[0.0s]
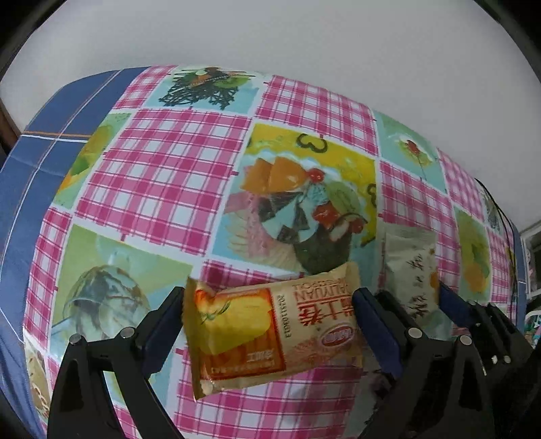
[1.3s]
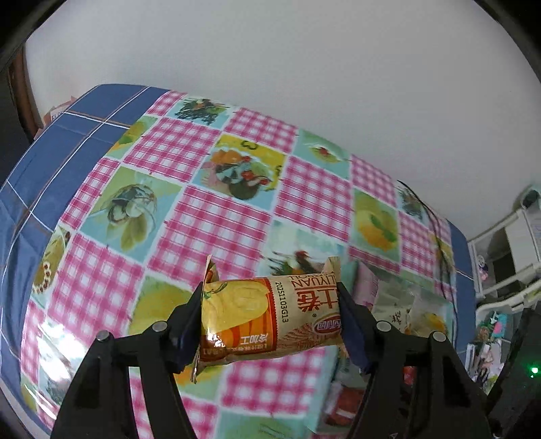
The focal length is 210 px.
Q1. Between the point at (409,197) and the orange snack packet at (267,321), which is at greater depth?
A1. the point at (409,197)

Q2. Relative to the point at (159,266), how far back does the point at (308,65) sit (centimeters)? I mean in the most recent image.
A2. 6.9 cm

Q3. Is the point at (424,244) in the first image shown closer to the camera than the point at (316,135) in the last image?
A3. yep

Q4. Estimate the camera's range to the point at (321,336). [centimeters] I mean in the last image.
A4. 8.9 cm

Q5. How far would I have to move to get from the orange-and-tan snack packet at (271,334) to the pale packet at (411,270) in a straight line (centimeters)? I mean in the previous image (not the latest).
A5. 10.8 cm

